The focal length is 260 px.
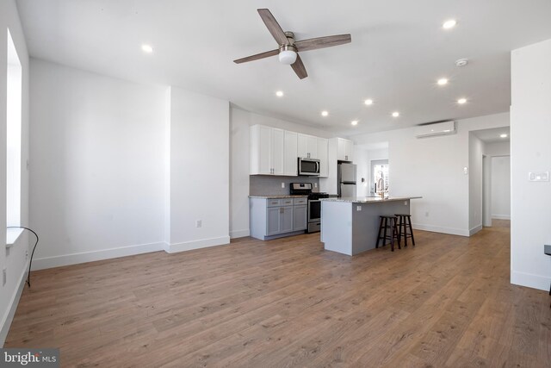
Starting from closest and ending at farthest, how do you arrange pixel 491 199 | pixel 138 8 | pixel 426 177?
1. pixel 138 8
2. pixel 426 177
3. pixel 491 199

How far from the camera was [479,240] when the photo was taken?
5297mm

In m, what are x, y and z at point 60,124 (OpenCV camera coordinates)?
(-2.89, -0.80, 3.44)

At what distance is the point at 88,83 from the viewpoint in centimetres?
364

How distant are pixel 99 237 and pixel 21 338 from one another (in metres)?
2.04

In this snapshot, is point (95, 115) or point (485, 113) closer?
point (95, 115)

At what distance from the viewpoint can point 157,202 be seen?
14.0ft

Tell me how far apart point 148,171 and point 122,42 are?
1.94 m

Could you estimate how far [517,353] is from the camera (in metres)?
1.72

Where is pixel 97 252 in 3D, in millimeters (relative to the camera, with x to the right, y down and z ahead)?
(-2575, 985, 3707)

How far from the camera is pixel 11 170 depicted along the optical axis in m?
2.68

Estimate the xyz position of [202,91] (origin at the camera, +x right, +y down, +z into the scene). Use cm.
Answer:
(-124, -157, 437)

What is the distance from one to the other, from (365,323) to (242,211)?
368cm

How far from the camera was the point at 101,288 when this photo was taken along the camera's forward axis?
2.76 meters

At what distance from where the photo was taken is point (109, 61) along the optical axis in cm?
331

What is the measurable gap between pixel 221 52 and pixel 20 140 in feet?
7.78

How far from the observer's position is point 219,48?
295 centimetres

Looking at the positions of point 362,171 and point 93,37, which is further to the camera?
point 362,171

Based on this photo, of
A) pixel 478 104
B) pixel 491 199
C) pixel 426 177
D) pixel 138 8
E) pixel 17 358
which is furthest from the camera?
pixel 491 199

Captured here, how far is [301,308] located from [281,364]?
0.76m

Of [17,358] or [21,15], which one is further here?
[21,15]

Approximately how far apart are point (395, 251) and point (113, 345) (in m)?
4.06

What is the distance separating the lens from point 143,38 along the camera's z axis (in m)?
2.75
